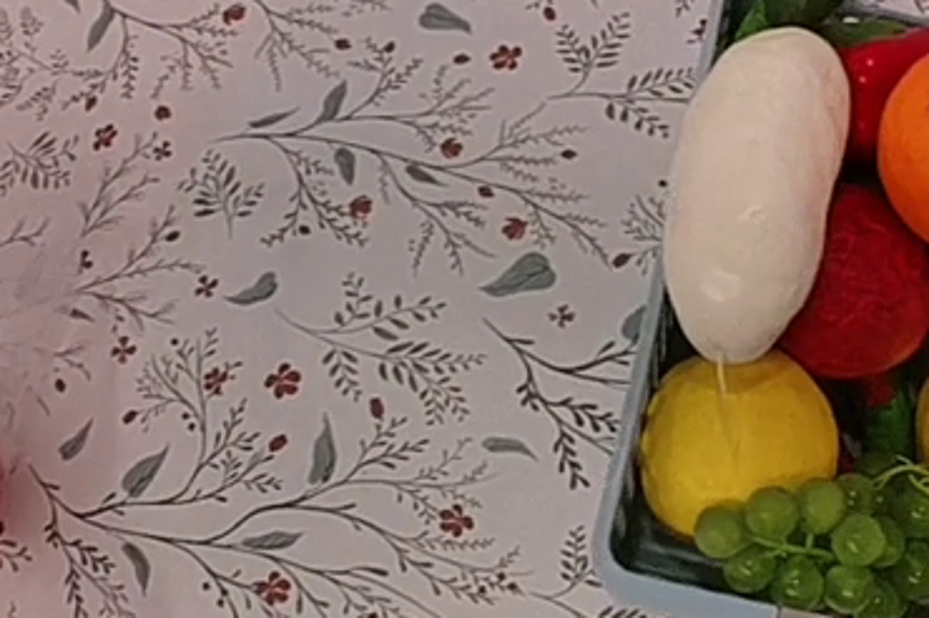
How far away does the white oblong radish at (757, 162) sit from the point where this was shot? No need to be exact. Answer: It's roughly 26cm from the lens.
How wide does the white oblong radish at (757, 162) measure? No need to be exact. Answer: Approximately 5cm.
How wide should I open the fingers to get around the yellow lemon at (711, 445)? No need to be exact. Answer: roughly 7cm
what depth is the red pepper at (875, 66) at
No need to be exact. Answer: Depth: 30cm.
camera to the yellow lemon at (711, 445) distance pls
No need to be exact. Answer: The camera is 28cm from the yellow lemon at (711, 445).
